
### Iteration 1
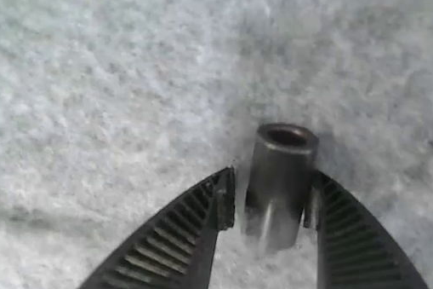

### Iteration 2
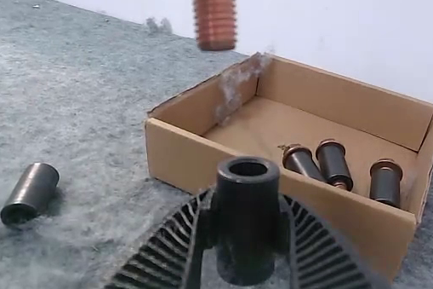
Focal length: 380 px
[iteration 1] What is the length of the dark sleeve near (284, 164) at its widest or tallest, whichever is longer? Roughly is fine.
My estimate is 4 cm.
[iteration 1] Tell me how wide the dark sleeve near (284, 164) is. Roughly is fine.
About 2 cm, judging by the image.
